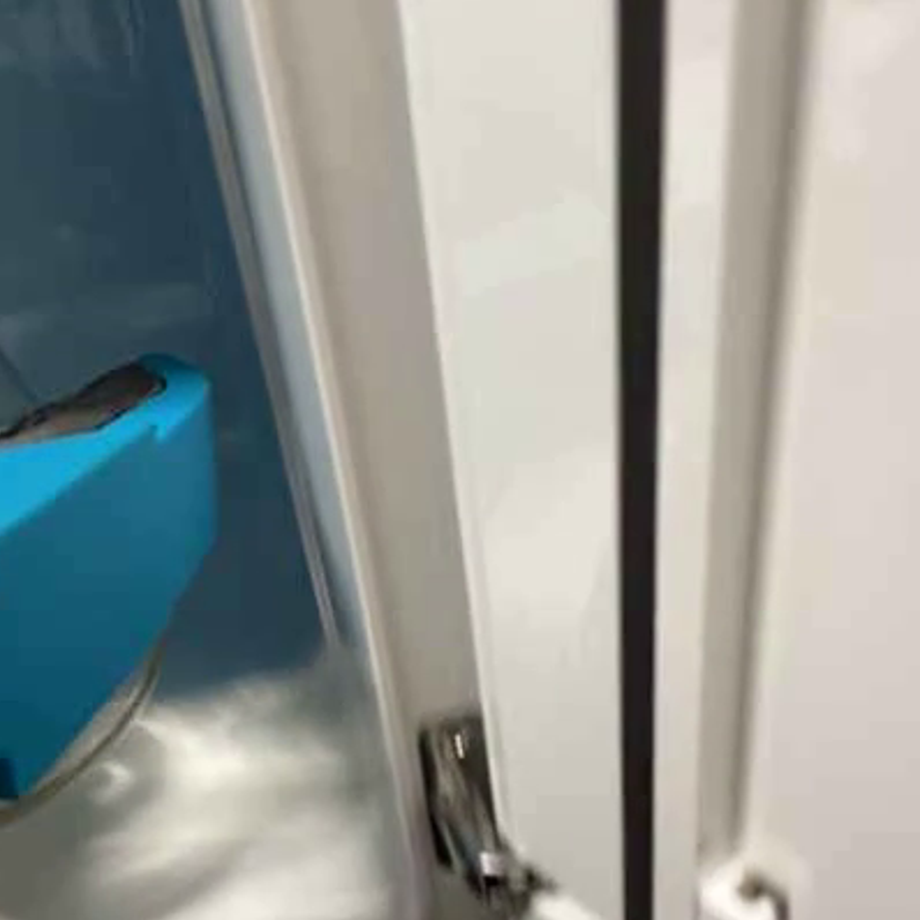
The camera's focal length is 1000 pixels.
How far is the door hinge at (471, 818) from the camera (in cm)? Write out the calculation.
Real size: about 3.0 cm
Edge pixels: (435, 725), (506, 908)
Size in the image = sqrt((506 - 435)^2 + (908 - 725)^2) = 196 px
Depth = focal length * real size / size in the image = 1000 * 3.0 / 196 = 15.3 cm
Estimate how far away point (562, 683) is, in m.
0.125
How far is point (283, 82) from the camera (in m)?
0.109
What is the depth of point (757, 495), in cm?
9.4
